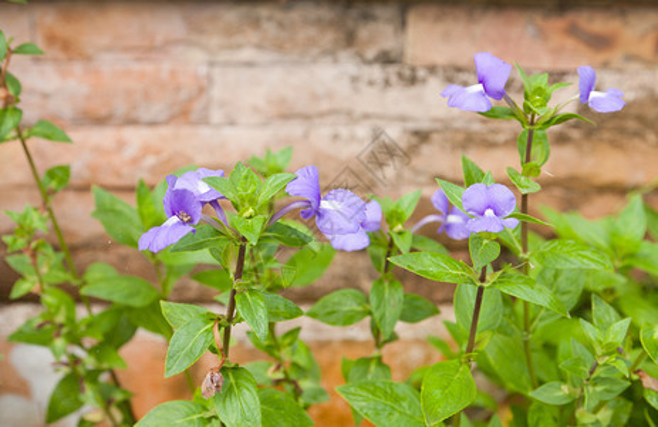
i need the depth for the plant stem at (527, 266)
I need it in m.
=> It's about 0.659 metres away.
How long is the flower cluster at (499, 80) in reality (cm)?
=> around 11.1 centimetres
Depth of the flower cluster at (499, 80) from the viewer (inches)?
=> About 23.6 inches.
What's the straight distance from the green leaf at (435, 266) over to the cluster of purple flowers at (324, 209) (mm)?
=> 79 millimetres
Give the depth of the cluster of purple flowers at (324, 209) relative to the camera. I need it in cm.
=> Roughly 58.0 centimetres.
